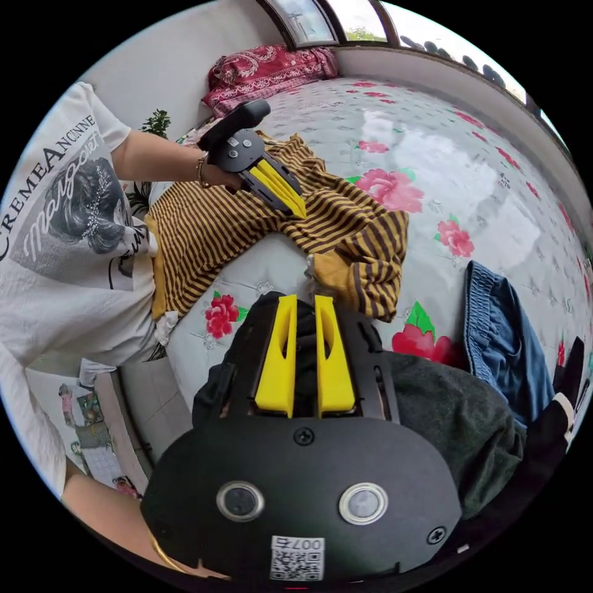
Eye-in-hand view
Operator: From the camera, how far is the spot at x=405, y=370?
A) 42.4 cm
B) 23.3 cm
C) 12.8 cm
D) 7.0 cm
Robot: C
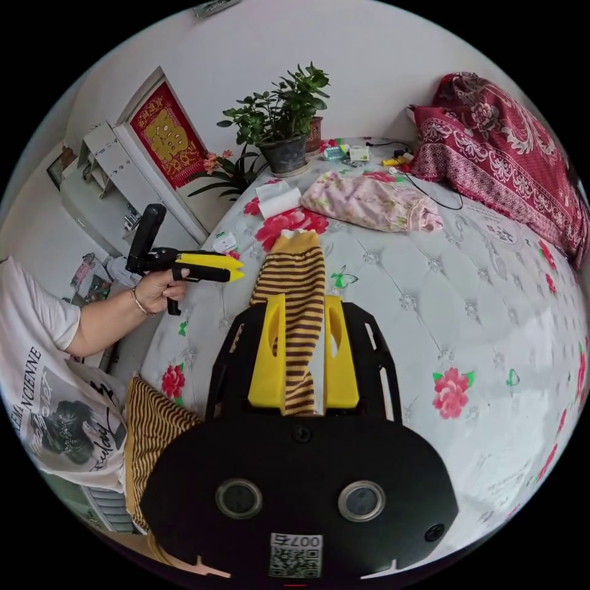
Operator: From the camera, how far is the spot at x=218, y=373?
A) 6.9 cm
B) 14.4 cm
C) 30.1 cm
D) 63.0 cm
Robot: A
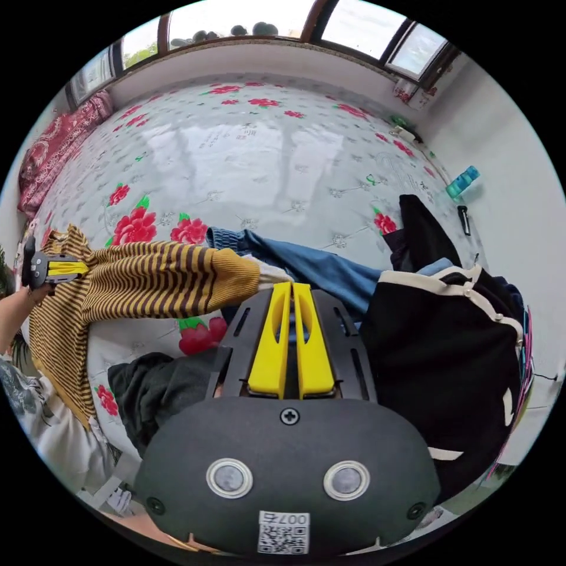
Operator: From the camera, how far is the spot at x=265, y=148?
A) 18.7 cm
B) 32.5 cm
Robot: B
